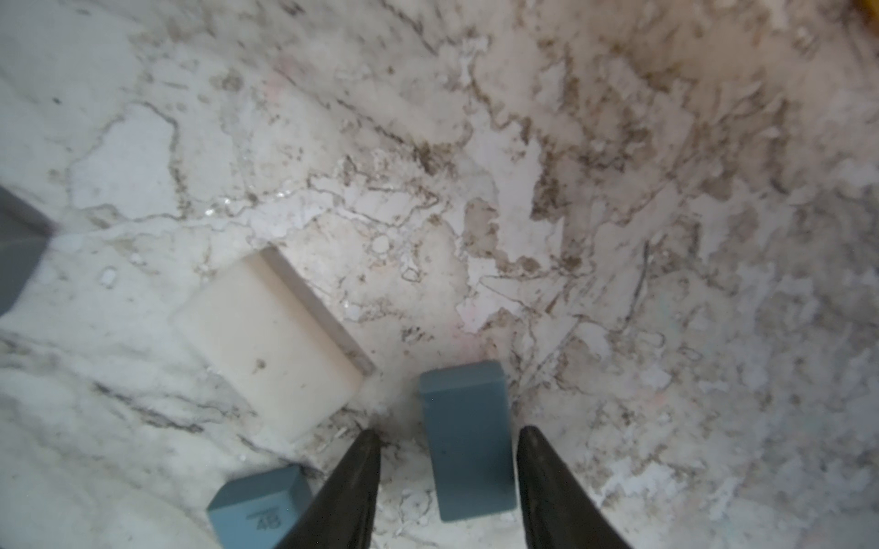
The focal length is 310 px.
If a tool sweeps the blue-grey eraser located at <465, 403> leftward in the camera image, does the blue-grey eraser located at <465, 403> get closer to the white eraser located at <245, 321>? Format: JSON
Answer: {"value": "yes"}
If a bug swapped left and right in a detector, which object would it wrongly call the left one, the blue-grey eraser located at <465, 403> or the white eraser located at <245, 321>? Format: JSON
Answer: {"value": "the blue-grey eraser"}
